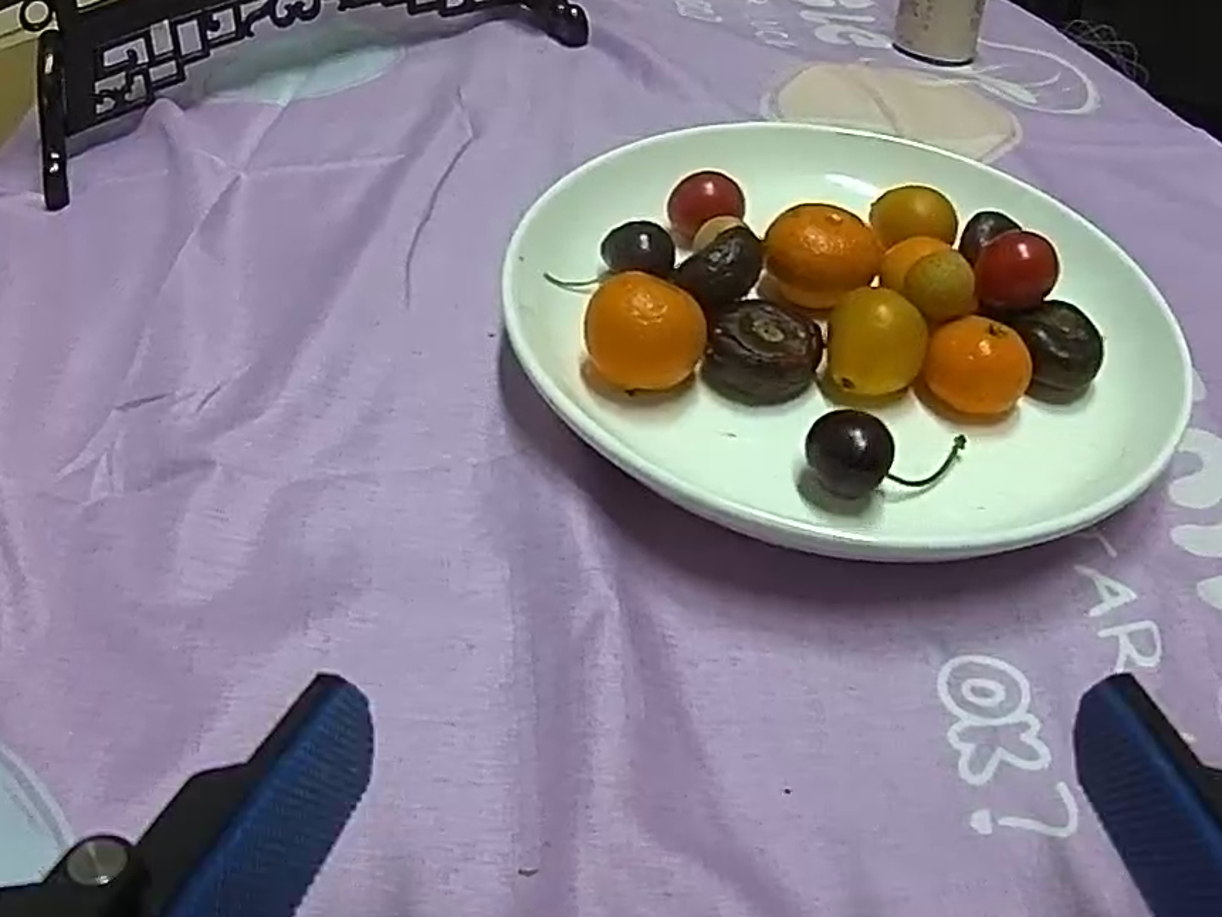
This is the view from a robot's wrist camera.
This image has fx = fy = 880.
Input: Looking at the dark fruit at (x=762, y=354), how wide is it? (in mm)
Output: 39 mm
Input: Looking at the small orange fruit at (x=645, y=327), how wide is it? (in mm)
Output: 40 mm
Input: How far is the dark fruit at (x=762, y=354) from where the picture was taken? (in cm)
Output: 29.1 cm
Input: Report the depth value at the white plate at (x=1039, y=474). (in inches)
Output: 11.2 in
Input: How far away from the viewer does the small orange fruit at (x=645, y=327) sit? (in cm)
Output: 27.4 cm
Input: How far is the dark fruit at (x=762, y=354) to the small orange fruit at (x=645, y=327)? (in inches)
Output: 1.6 in
